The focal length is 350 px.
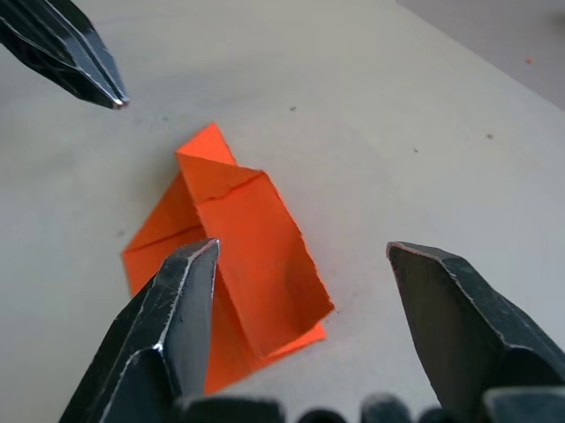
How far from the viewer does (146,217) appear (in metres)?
0.183

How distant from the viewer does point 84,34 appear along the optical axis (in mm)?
142

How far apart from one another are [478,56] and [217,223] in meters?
0.240

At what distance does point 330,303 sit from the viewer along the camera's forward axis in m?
0.138

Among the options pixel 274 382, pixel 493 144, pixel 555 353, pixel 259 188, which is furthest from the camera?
pixel 493 144

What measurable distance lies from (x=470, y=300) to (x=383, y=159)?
145 mm

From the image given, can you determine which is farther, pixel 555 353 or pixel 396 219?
pixel 396 219

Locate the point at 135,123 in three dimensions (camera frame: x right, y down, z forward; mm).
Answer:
(-95, -55, 221)

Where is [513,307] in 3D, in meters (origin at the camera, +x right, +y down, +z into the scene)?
(0.044, 0.019, 0.065)

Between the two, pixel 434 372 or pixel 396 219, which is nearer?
pixel 434 372

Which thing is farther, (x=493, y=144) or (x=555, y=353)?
(x=493, y=144)

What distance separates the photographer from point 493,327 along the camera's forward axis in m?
0.061

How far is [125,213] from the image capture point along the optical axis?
0.184m

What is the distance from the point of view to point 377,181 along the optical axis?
0.633ft

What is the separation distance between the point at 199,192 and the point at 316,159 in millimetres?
74

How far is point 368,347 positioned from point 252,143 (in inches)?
5.09

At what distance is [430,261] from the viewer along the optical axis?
0.266ft

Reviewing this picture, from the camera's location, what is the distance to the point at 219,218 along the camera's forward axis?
0.512 feet

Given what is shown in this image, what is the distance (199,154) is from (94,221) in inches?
2.61

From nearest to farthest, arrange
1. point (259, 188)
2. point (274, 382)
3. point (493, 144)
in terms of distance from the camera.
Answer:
point (274, 382)
point (259, 188)
point (493, 144)

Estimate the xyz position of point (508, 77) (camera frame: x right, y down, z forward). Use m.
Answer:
(0.163, -0.095, 0.245)

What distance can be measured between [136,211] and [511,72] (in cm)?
27.3

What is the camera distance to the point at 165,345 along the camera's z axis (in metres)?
0.061
